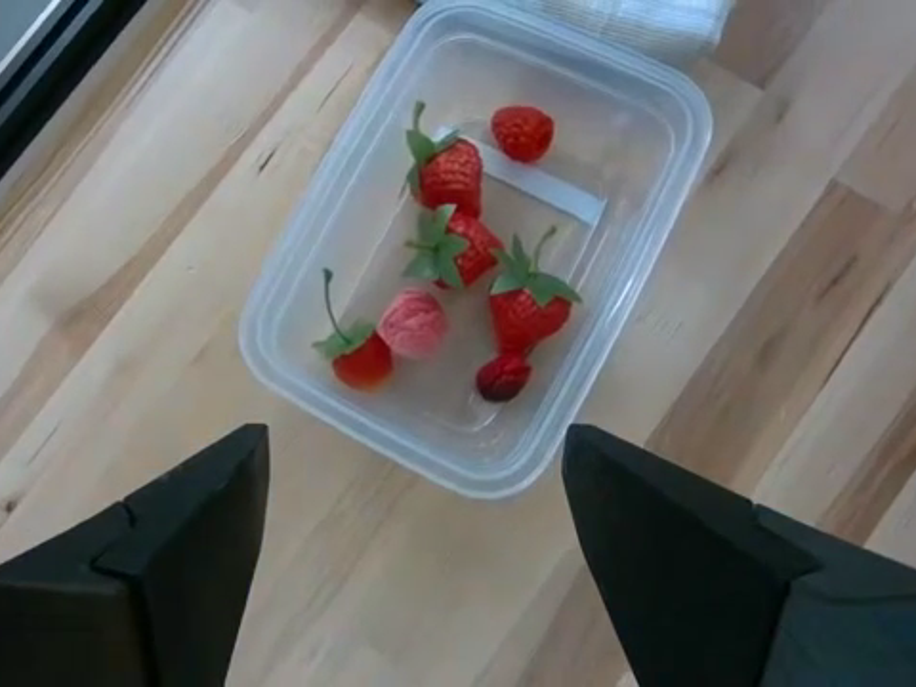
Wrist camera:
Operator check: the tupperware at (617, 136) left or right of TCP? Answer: right
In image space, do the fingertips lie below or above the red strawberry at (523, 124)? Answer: below
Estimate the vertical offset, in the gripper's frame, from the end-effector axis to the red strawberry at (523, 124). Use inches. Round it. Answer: up 2 in
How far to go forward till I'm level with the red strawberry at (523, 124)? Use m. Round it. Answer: 0.18 m
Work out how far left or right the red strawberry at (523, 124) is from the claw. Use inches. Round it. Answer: right 2 in
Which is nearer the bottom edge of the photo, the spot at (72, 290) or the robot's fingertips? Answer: the robot's fingertips
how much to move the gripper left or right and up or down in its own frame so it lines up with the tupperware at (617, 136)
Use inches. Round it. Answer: right 4 in, up 2 in
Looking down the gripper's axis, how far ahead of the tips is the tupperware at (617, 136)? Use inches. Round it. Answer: 8 in
